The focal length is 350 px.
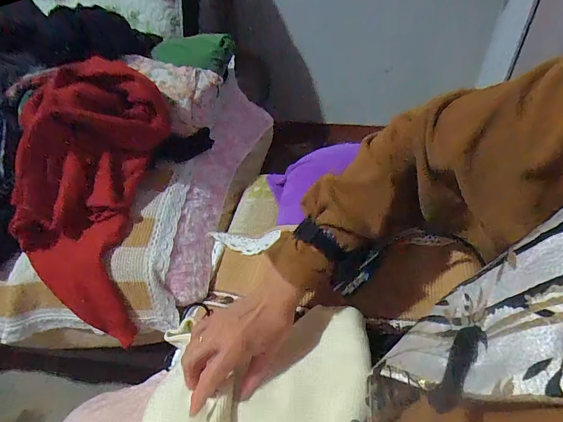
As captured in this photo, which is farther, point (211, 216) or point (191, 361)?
point (211, 216)

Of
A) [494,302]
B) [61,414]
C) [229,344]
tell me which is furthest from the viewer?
[61,414]

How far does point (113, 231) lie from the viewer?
52.7cm

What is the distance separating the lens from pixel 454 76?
3.255ft

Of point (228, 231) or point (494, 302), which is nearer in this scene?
point (494, 302)

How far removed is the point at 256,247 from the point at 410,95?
27.91 inches

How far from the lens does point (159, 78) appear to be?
0.576 m

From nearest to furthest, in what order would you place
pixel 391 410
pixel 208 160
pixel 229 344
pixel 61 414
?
pixel 391 410 < pixel 229 344 < pixel 208 160 < pixel 61 414

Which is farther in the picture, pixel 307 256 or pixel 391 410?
pixel 307 256

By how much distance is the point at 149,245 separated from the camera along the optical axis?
0.531 m

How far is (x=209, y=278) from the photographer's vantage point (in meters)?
0.560

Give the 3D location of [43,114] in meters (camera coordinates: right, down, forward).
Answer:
(-0.324, -0.132, 0.476)

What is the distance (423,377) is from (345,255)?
0.170 meters

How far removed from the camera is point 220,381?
0.351 metres

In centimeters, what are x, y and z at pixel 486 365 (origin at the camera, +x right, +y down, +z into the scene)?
(11.8, 8.9, 20.4)

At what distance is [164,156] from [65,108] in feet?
0.518

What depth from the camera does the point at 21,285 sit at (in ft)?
1.818

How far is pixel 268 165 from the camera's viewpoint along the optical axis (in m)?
0.845

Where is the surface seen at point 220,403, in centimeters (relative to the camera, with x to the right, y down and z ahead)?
(-6.0, 18.9, 34.2)

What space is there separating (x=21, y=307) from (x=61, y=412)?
1.573 feet

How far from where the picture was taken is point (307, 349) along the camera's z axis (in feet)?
1.330

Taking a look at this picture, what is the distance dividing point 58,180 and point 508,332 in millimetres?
558

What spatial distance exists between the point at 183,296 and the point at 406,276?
12.84 inches
